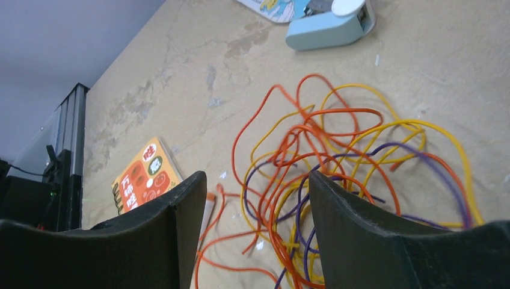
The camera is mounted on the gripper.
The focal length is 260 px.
[request] The light blue stapler on the left side of the tool? Return a boolean.
[reply] False
[request] How far forward is the light blue stapler, measured from the fingertips along where the gripper points? Reply in plain English.
[reply] 11.0 centimetres more.
